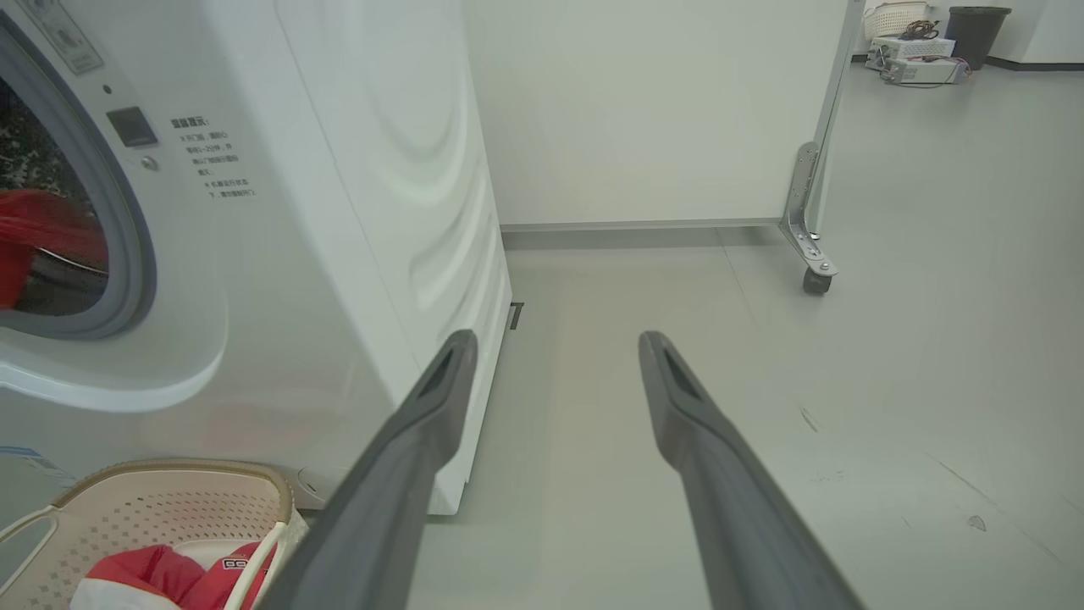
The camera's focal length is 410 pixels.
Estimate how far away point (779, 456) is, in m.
0.519
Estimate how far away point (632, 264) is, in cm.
90.8
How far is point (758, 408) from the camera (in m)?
0.580
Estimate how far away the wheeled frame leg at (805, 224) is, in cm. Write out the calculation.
Actual size ≈ 25.2 cm
Edge pixels: (796, 161), (815, 293)
Size in pixels = √((815 - 796)² + (293 - 161)²) = 133 px
Depth = focal length · actual size / size in pixels = 410 · 25.2 / 133 = 77.7 cm
